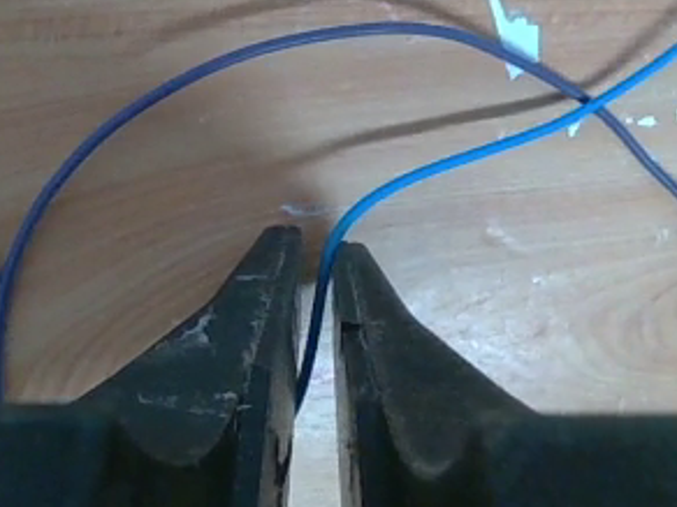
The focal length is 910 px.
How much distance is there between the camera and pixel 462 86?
6.04 inches

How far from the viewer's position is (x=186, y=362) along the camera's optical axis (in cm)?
9.3

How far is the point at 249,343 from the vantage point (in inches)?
3.93

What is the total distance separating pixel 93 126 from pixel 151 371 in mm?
58

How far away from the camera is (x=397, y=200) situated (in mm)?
156

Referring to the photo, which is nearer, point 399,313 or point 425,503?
point 425,503

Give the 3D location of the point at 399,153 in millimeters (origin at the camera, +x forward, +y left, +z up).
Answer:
(154, -10, 17)

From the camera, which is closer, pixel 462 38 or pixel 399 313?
pixel 399 313

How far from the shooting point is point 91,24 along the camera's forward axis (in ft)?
0.428

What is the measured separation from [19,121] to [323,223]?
0.169 feet

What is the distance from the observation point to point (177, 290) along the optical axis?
0.488 feet

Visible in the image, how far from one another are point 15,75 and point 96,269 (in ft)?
0.108

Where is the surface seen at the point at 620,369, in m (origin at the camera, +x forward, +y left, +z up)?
(0.185, -0.056, -0.023)

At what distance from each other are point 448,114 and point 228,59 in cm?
4.0

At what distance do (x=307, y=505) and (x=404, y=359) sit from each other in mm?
84

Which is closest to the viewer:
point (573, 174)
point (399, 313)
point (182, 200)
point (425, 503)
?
point (425, 503)

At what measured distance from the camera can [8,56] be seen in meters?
0.128

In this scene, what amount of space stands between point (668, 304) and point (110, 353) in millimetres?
109

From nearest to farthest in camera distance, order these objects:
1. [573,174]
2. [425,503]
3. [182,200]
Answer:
[425,503] < [182,200] < [573,174]

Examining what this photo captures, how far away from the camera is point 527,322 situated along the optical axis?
17.4cm

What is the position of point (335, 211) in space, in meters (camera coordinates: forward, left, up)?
(0.153, 0.001, 0.007)

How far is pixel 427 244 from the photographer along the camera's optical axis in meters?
0.161

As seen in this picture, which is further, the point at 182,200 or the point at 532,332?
the point at 532,332
